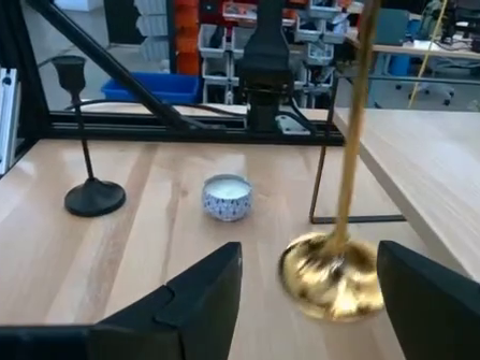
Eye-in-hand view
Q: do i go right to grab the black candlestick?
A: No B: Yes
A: A
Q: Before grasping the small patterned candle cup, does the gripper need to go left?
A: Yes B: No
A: A
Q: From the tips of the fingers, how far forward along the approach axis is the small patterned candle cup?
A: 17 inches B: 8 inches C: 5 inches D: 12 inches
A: D
